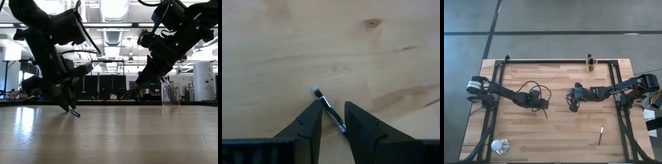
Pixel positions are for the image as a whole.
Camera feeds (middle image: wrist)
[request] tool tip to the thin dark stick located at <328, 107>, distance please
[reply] About 4 millimetres
